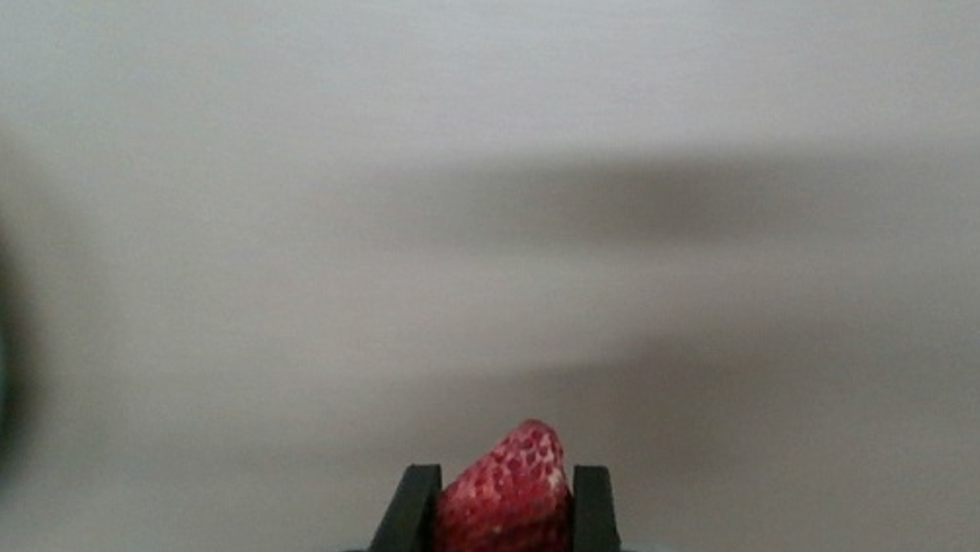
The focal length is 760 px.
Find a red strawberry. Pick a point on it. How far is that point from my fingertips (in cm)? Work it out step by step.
Where the fingertips would meet: pixel (504, 510), depth ≈ 16.4 cm
Red strawberry: pixel (503, 517), depth ≈ 13.6 cm
Ahead = object depth - fingertip depth = 13.6 - 16.4 = -2.8 cm
Right of the fingertips ≈ 0.2 cm
Down from the fingertips ≈ -1.0 cm
Distance = √(ahead² + right² + down²) = √((-2.8)² + 0.2² + (-1.0)²) = 3.0 cm
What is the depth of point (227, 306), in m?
0.268
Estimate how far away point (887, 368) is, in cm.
25.3
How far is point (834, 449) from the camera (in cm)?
26.0
